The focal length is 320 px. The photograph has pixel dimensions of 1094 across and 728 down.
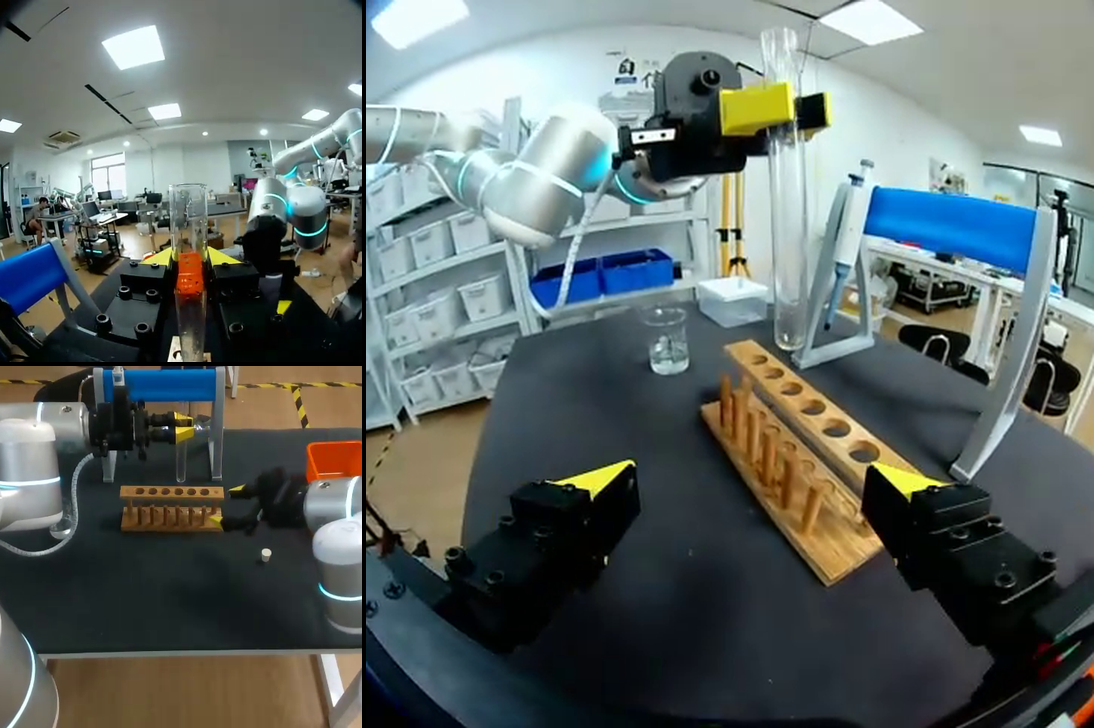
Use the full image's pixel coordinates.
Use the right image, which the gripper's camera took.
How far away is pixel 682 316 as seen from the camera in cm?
46.2

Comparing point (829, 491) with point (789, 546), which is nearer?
point (789, 546)

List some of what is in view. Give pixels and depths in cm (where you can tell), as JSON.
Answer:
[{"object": "blue stand", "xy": [953, 227], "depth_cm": 24.6}, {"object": "held tube", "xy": [789, 196]}, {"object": "glass beaker", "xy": [666, 342]}, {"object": "rack", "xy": [801, 464]}]

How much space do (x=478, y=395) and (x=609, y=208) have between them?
4.453 feet

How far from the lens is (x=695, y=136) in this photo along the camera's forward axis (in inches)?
6.88

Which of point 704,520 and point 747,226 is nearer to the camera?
point 704,520

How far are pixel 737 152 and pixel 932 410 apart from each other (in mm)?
372

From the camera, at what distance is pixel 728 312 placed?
1.987 ft

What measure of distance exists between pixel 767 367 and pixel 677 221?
2.222m

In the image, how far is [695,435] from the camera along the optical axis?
1.139ft

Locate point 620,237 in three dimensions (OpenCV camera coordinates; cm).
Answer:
(-80.4, -89.9, 208.2)

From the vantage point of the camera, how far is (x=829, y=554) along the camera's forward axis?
196 millimetres

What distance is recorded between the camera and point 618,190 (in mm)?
295

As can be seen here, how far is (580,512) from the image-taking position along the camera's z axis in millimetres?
65

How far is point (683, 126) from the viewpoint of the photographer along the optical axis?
170mm

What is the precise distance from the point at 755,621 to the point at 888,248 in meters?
2.115

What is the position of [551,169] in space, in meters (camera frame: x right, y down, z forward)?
(-0.195, -0.204, 0.256)

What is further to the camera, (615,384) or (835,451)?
(615,384)
